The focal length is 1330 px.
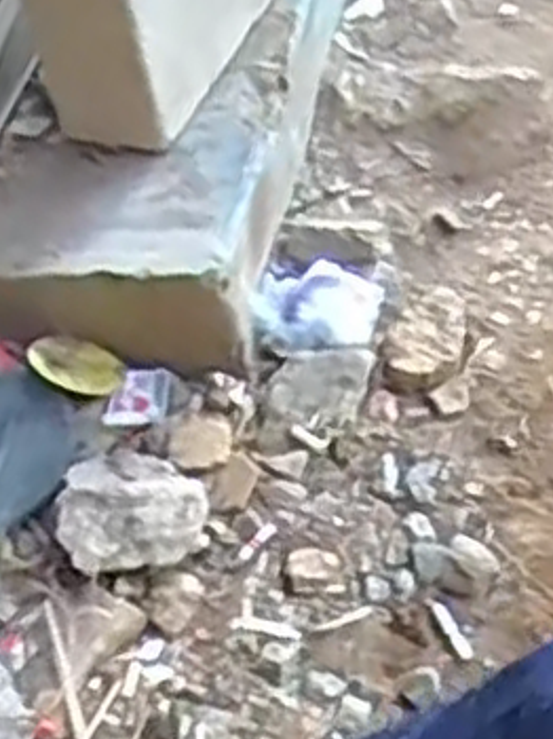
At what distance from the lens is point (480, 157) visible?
120.4cm

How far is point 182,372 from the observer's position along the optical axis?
1063 millimetres

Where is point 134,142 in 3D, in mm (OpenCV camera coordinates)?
(-115, -185, 1095)

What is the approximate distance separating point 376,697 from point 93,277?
37.0 cm

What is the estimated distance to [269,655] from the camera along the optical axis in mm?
904

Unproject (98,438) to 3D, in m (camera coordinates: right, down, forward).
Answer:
(-0.130, 0.050, 1.003)

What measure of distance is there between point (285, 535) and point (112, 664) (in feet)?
0.486

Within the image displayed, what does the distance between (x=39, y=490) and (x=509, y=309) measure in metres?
0.403

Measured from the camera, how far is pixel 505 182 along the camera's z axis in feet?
3.919

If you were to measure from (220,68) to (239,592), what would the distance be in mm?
452

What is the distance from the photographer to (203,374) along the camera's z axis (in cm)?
106.0

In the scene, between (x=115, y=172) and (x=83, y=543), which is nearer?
(x=83, y=543)

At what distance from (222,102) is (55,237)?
0.198 meters

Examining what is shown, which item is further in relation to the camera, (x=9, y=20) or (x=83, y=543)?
(x=9, y=20)

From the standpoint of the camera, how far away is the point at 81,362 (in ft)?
3.392

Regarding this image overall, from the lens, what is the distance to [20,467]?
0.960 meters

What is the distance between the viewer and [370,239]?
3.722ft

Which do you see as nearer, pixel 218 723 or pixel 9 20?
pixel 218 723

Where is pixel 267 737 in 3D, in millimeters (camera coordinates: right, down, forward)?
(-5, 235, 866)

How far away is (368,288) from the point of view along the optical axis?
106.7 centimetres

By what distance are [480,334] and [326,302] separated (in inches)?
5.05
